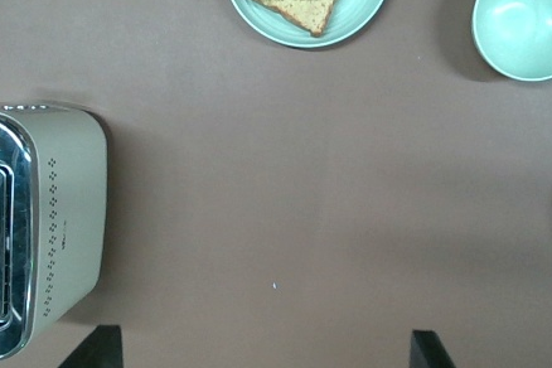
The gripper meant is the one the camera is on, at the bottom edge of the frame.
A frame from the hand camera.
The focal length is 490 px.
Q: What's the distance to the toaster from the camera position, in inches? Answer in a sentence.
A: Its depth is about 17.8 inches.
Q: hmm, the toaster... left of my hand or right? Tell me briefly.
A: left
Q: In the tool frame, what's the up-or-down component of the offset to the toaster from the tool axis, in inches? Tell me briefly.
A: Just 1.6 inches up.
